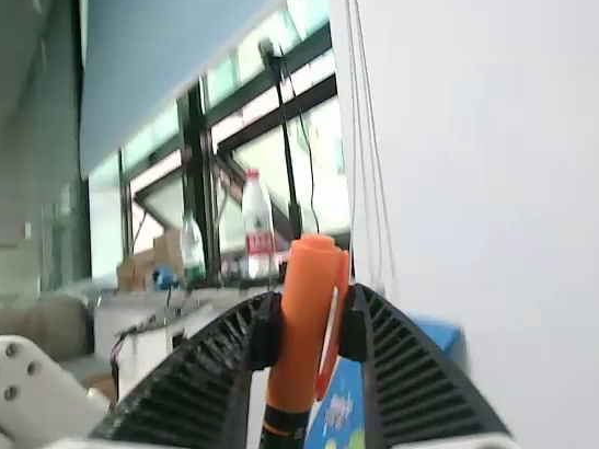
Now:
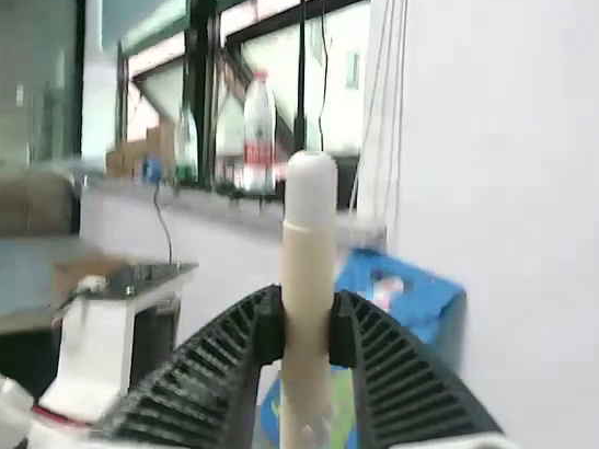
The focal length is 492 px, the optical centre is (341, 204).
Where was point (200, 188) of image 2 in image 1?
[210, 286]
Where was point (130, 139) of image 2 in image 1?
[138, 252]
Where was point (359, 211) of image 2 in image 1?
[357, 276]
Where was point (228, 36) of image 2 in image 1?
[219, 144]
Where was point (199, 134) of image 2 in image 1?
[203, 235]
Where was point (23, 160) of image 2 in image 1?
[35, 291]
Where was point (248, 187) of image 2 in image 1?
[254, 275]
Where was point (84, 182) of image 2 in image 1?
[98, 299]
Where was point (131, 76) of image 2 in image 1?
[134, 194]
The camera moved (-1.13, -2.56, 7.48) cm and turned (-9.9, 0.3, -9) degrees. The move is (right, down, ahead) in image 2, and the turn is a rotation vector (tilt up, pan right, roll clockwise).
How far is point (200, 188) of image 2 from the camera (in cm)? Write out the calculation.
Match in image 1: (210, 286)
Lens distortion: small
Without the rotation = (210, 286) rotated by (9.9, -0.3, 9) degrees = (204, 179)
Shift in y = 179 - 188 = -9 px, too small to triangulate
Depth ≈ 110.1 cm
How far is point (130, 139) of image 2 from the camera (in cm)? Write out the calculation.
Match in image 1: (138, 252)
Lens distortion: small
Without the rotation = (138, 252) rotated by (9.9, -0.3, 9) degrees = (136, 134)
Shift in x = 136 - 130 = 6 px, too small to triangulate
Depth ≈ 148.0 cm
